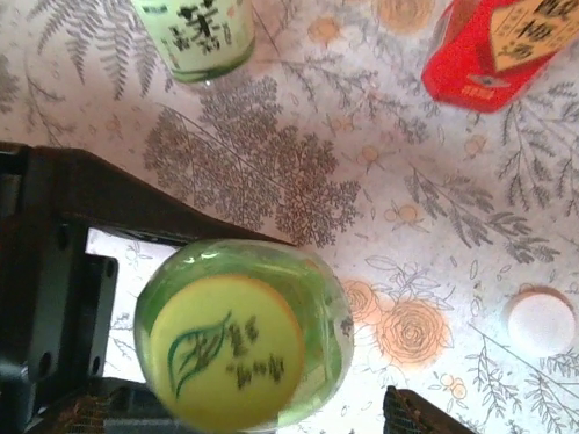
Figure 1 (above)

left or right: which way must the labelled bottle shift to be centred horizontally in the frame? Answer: right
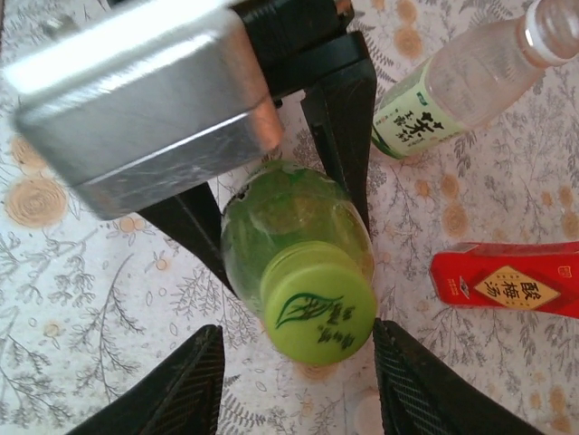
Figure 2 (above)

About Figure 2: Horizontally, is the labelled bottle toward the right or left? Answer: right
